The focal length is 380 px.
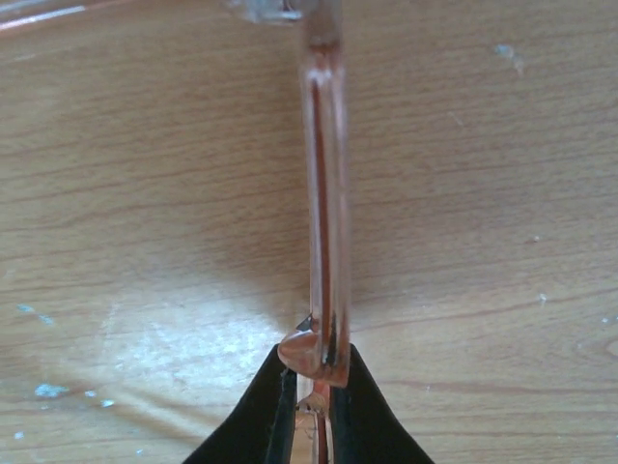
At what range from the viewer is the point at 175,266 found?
99mm

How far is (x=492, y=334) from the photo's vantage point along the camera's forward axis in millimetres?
109

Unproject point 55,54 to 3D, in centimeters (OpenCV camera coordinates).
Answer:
(-5.6, -3.9, 8.2)

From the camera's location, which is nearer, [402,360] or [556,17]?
[556,17]

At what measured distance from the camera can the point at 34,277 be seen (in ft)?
0.33

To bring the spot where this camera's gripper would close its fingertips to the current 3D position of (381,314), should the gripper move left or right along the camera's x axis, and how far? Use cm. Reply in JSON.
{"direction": "right", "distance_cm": 1.9}

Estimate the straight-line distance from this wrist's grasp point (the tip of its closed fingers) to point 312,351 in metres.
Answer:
0.008

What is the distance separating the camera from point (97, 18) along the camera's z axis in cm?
8.0

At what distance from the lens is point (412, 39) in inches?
3.29

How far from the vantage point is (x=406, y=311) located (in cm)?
10.6

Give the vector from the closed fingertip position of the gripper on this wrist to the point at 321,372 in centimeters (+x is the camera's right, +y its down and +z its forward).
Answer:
(0.2, 0.7, 0.9)

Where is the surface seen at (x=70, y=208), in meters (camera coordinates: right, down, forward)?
(-0.059, -0.005, 0.093)

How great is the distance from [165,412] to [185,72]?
0.318ft

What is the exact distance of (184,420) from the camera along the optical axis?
0.380ft

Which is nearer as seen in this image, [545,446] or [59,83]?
[59,83]

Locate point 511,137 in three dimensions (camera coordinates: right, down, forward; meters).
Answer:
(0.049, -0.022, 0.091)

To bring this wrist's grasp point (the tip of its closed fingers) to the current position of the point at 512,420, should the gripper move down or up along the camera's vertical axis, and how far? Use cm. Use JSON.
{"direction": "down", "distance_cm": 2.8}

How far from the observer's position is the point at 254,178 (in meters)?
0.09

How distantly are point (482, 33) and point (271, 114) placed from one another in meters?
0.05

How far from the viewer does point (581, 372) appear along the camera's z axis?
0.376 ft

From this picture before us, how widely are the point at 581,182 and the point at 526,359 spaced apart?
54 millimetres

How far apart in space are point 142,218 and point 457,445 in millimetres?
120

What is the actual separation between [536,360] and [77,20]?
14.9cm

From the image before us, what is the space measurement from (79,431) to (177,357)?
0.140ft
